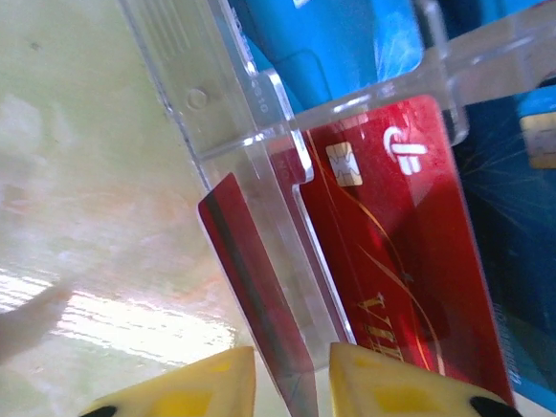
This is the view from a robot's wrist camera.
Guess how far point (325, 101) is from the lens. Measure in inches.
Approximately 3 inches
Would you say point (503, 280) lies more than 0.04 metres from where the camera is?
Yes
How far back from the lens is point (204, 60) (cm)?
Approximately 13 centimetres
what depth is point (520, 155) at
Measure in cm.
Approximately 8 centimetres
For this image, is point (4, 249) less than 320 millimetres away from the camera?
Yes
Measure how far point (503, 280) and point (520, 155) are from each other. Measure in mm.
Approximately 35 millimetres
